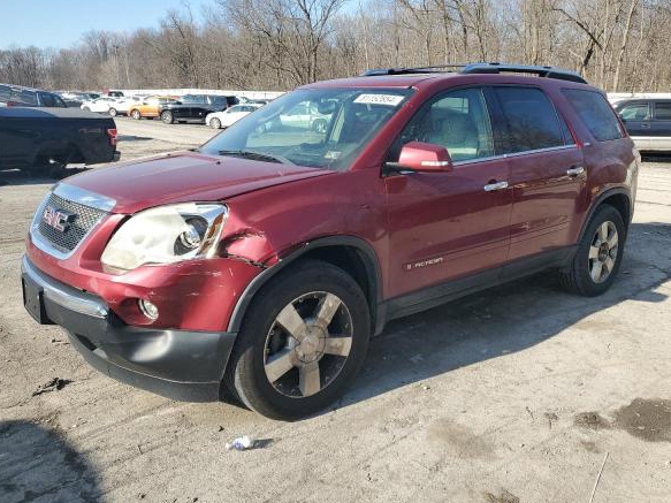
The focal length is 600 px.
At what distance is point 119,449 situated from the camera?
293 cm

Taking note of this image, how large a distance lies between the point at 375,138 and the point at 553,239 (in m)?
1.97

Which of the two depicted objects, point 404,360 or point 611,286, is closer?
point 404,360

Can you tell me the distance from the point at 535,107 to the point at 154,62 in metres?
82.9

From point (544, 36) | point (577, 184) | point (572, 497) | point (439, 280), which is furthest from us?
point (544, 36)

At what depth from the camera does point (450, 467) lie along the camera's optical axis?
2831 millimetres

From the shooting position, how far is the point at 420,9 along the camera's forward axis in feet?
124

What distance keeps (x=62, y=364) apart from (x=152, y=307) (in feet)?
4.66

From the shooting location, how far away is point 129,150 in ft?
62.1

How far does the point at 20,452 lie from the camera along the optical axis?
2.87m

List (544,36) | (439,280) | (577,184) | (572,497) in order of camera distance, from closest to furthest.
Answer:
(572,497) < (439,280) < (577,184) < (544,36)

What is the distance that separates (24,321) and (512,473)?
3.55 m

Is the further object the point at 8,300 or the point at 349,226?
the point at 8,300

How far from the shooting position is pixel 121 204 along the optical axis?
288 cm

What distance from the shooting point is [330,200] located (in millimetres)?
3132

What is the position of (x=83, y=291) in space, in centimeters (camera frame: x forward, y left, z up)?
(288, 120, -19)

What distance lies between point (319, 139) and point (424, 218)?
80cm

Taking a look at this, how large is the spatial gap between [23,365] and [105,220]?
4.86 feet

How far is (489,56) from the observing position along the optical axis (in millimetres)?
37375

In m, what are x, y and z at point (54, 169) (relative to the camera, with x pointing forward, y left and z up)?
(12.06, 5.60, 1.63)

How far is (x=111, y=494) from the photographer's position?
103 inches

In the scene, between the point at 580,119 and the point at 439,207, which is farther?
the point at 580,119

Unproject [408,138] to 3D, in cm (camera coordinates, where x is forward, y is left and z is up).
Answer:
(357, -43, 67)
